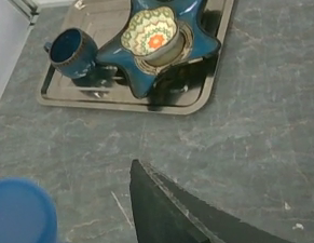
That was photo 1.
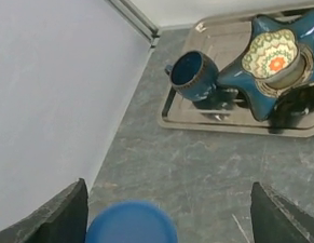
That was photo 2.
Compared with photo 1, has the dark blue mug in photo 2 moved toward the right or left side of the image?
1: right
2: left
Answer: 1
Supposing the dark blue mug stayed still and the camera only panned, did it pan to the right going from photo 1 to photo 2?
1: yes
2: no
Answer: 2
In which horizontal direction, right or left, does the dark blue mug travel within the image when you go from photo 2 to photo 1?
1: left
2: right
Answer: 1
